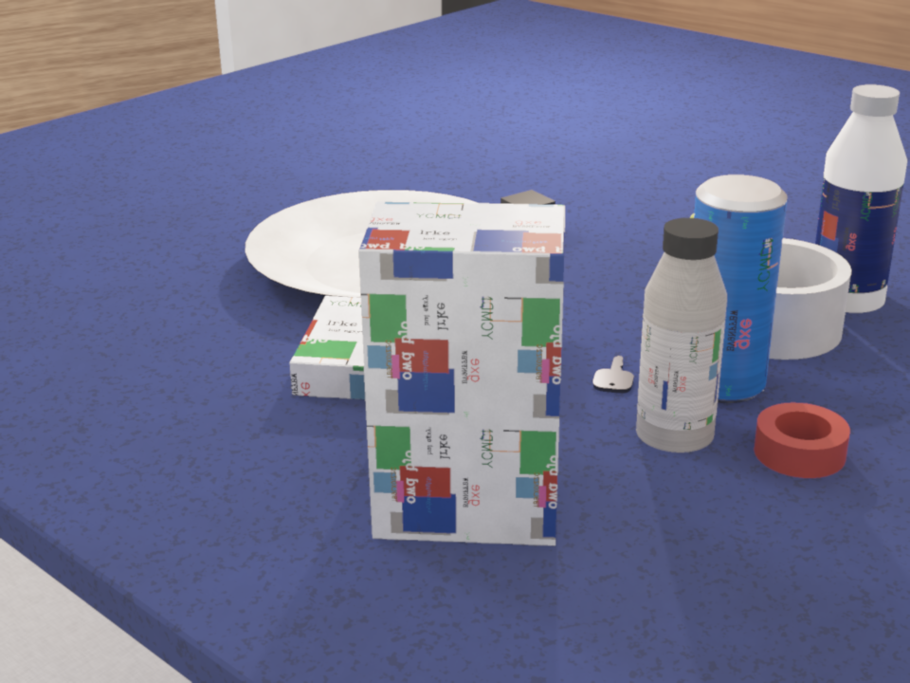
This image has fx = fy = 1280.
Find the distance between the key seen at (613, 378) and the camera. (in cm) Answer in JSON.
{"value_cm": 82.4}

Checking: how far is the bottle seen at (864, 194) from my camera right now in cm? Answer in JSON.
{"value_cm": 87.1}

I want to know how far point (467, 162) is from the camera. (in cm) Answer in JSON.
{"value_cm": 120.1}

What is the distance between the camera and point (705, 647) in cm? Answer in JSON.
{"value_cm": 60.1}

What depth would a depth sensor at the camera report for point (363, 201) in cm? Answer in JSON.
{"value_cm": 106.5}

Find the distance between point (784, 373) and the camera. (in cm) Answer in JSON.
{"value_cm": 83.4}

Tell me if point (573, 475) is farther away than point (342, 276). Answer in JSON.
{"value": false}

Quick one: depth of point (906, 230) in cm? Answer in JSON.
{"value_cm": 104.5}

